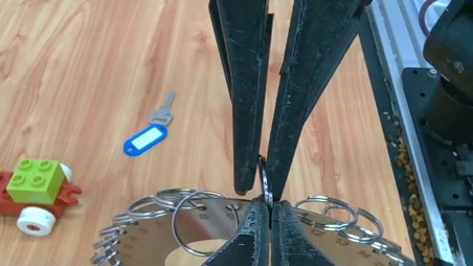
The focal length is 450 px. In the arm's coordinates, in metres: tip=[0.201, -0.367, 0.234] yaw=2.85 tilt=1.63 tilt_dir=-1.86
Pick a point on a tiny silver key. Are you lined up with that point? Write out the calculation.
Tiny silver key: at (161, 116)
Spot straight below the gripper: (271, 208)
Error right in the image ≈ -0.119 m
Error up in the image ≈ 0.263 m
Image right, in the arm's axes = (cos(yaw), sin(yaw)) = (cos(2.85), sin(2.85)) = (-0.958, 0.287)
Image up, in the arm's axes = (-sin(yaw), cos(yaw)) = (-0.287, -0.958)
Move = error right × image right + error up × image up = -0.119 × (-0.958, 0.287) + 0.263 × (-0.287, -0.958) = (0.039, -0.286) m
Target = tip + move = (0.201, -0.367) + (0.039, -0.286) = (0.240, -0.653) m
Distance to move = √(0.039² + (-0.286)²) = 0.289 m
Lined up (within 0.02 m)? 0.289 ≥ 0.02, so no
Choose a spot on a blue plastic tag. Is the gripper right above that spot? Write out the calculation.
Blue plastic tag: at (145, 139)
Spot straight below the gripper: (271, 208)
Error right in the image ≈ -0.128 m
Error up in the image ≈ 0.229 m
Image right, in the arm's axes = (cos(yaw), sin(yaw)) = (cos(2.85), sin(2.85)) = (-0.958, 0.287)
Image up, in the arm's axes = (-sin(yaw), cos(yaw)) = (-0.287, -0.958)
Move = error right × image right + error up × image up = -0.128 × (-0.958, 0.287) + 0.229 × (-0.287, -0.958) = (0.057, -0.256) m
Target = tip + move = (0.201, -0.367) + (0.057, -0.256) = (0.258, -0.623) m
Distance to move = √(0.057² + (-0.256)²) = 0.262 m
Lined up (within 0.02 m)? 0.262 ≥ 0.02, so no
